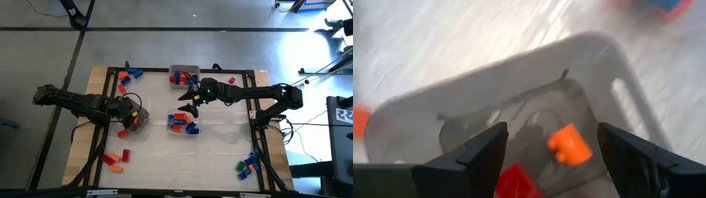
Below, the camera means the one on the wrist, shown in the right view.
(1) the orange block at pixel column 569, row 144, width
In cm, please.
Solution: 3
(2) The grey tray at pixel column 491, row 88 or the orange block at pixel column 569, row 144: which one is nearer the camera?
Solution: orange block
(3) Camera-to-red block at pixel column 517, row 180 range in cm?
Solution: 17
